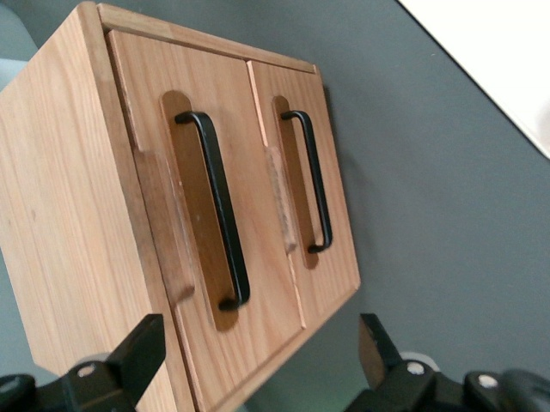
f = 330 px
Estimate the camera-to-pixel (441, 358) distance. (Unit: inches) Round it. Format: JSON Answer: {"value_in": 18}
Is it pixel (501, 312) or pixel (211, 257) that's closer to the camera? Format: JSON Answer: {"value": "pixel (211, 257)"}
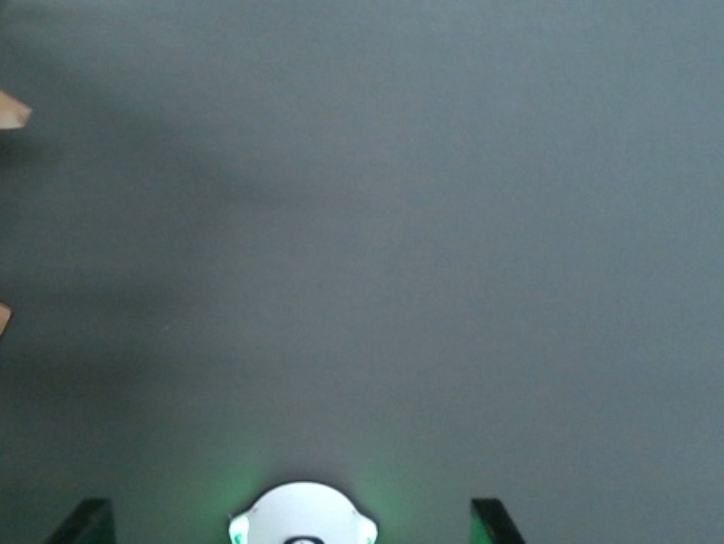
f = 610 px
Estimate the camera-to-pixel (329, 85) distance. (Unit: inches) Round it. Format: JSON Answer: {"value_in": 24}
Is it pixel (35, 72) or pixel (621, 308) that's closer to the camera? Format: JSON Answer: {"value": "pixel (35, 72)"}
